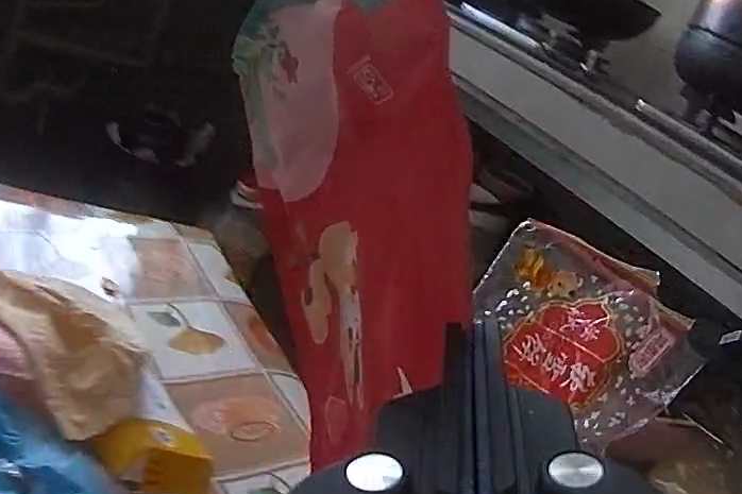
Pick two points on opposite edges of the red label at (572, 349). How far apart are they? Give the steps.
Real size ~ 5.2 cm
Endpoints: (520, 323), (610, 368)
Size in pixels = sqrt((610 - 520)**2 + (368 - 323)**2) = 101 px
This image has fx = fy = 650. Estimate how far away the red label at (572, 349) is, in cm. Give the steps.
Depth = focal length * real size / size in pixels = 650 * 5.2 / 101 = 33.5 cm
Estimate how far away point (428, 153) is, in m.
0.117
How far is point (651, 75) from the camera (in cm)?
132.2
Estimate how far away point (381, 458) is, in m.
0.079
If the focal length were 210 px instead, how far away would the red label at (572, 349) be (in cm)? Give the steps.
Depth = focal length * real size / size in pixels = 210 * 5.2 / 101 = 10.8 cm
